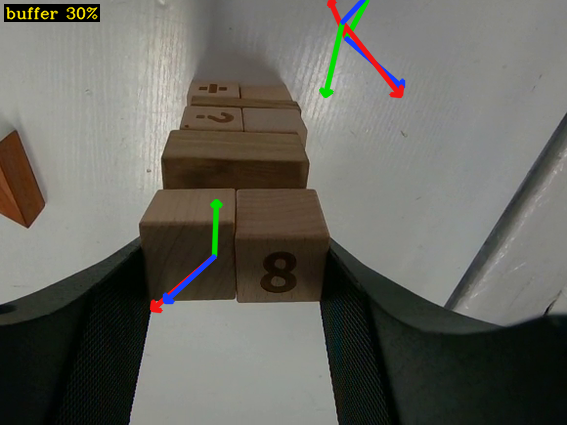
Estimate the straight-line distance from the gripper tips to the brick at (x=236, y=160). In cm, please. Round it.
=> 3 cm.
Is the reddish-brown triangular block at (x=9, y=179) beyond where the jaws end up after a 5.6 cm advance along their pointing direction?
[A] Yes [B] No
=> A
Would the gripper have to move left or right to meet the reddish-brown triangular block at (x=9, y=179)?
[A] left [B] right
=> A
